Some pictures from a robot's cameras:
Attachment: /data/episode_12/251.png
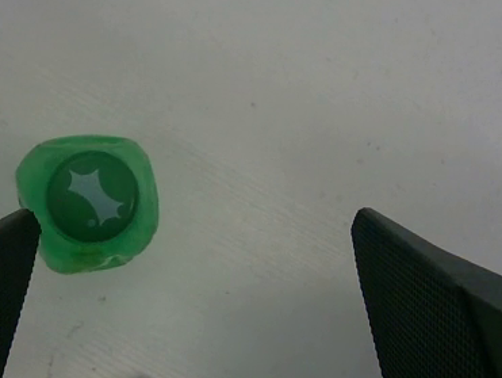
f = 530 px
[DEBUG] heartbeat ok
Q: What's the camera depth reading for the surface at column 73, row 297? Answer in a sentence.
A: The depth at the surface at column 73, row 297 is 30.6 centimetres.
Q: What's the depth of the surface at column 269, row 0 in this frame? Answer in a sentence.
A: By my estimate, the surface at column 269, row 0 is 35.4 centimetres from the camera.
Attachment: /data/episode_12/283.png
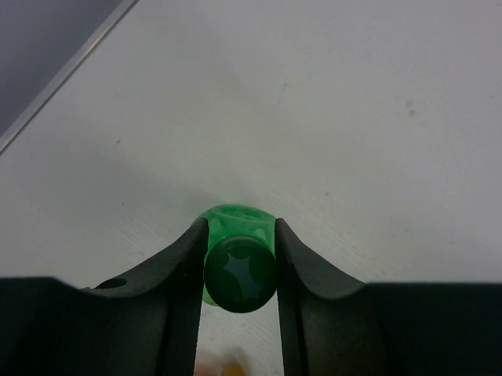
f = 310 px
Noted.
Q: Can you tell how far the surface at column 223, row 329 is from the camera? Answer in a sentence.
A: The z-distance from the camera to the surface at column 223, row 329 is 30.9 centimetres.
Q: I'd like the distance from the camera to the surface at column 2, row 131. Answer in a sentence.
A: The image puts the surface at column 2, row 131 at a depth of 31.2 centimetres.
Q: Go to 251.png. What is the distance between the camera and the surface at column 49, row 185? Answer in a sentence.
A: Relative to the camera, the surface at column 49, row 185 sits at a depth of 15.8 centimetres.
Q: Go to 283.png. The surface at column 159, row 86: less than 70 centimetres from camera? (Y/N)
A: Y
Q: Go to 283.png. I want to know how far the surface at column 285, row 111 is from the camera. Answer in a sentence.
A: From the lens, the surface at column 285, row 111 is about 32.7 centimetres away.
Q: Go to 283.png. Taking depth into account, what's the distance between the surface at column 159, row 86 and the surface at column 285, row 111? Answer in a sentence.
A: A string stretched from the surface at column 159, row 86 to the surface at column 285, row 111 would measure 13.6 centimetres.
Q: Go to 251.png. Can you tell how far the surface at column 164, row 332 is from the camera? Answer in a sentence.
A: In camera coordinates, the surface at column 164, row 332 has a depth of 32.1 centimetres.
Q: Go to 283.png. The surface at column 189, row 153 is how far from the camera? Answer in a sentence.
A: The surface at column 189, row 153 is at a depth of 31.7 centimetres.
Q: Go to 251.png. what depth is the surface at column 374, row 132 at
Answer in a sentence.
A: From where the picture was taken, the surface at column 374, row 132 is about 37.3 centimetres away.
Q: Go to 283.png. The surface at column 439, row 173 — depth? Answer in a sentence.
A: The distance between the camera and the surface at column 439, row 173 comes out to 33.4 centimetres.
